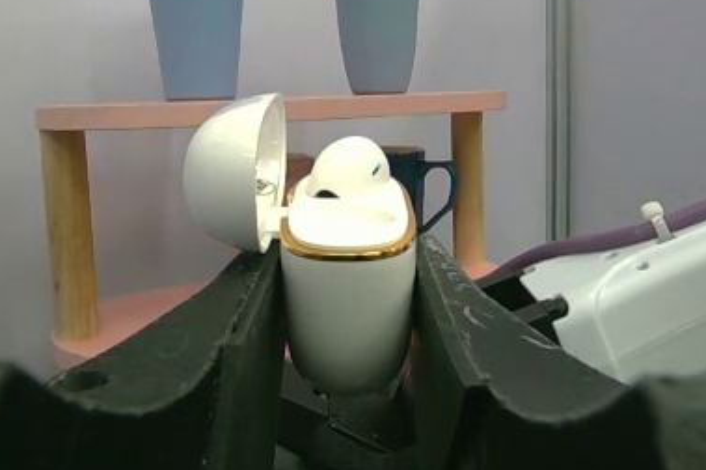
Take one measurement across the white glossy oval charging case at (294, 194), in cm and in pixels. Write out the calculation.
Real size ≈ 5.4 cm
Endpoints: (233, 104), (405, 356)
Size in pixels = sqrt((405 - 233)^2 + (356 - 104)^2) = 305 px
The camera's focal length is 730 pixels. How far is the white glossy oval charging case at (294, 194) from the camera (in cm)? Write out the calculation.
Distance from the camera = focal length * real size / size in pixels = 730 * 5.4 / 305 = 12.9 cm
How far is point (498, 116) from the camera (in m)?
1.04
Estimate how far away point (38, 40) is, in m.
0.66
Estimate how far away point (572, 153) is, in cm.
108.5
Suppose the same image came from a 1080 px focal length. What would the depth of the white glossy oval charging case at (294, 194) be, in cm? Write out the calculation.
Distance from the camera = focal length * real size / size in pixels = 1080 * 5.4 / 305 = 19.1 cm
